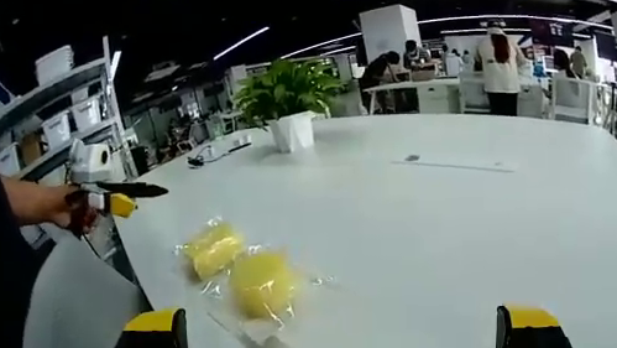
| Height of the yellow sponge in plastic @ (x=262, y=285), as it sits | 3.9 cm. |
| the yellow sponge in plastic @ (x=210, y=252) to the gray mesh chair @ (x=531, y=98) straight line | 311.7 cm. |
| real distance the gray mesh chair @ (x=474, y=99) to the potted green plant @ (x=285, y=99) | 284.8 cm. |
